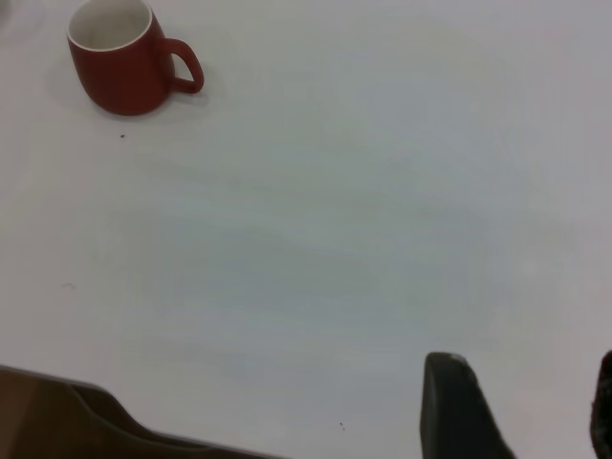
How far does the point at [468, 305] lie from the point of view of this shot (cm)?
48.7 cm

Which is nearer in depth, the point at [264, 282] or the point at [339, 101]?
the point at [264, 282]

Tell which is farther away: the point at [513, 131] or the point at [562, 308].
the point at [513, 131]

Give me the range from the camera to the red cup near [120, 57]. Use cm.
53.0 cm

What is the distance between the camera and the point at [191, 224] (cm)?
53.4 cm

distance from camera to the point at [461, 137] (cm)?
57.3 cm

